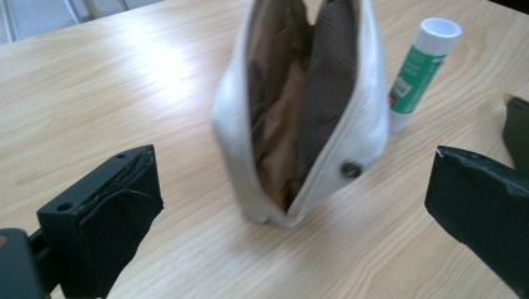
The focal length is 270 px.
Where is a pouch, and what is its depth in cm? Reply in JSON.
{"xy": [323, 111], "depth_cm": 14.7}
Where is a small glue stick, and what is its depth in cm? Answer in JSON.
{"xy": [439, 31], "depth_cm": 18.0}
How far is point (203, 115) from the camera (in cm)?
26.4
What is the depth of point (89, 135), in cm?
24.7
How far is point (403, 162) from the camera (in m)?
0.230
